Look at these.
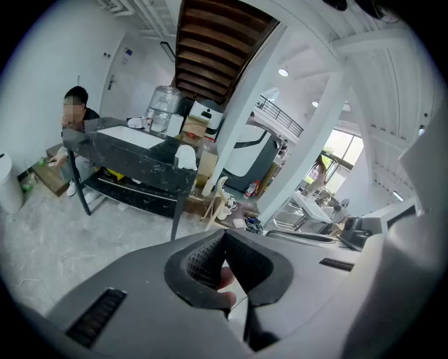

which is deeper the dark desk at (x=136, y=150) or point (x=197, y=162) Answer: point (x=197, y=162)
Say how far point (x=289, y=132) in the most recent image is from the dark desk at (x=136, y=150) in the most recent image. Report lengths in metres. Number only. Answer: 7.64
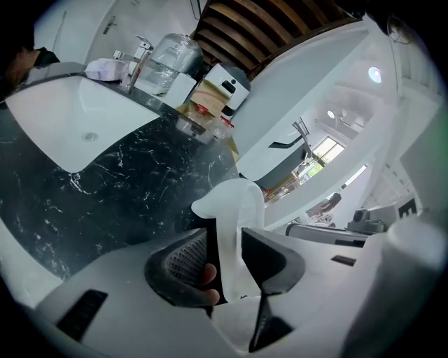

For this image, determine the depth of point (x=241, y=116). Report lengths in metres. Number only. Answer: 1.20
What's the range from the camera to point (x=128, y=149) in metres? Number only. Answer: 0.13
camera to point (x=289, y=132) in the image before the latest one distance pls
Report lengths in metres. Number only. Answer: 5.84
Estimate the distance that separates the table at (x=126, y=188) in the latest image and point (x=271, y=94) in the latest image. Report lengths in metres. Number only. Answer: 1.26
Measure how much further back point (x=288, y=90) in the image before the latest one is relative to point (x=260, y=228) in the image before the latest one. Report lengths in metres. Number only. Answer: 3.35
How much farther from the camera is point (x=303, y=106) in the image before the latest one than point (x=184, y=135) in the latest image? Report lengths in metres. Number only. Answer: 4.78
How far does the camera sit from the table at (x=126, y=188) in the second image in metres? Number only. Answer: 0.10
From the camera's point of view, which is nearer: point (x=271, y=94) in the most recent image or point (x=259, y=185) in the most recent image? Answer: point (x=271, y=94) in the most recent image
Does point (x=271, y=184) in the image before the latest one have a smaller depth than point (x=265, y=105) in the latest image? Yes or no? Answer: no
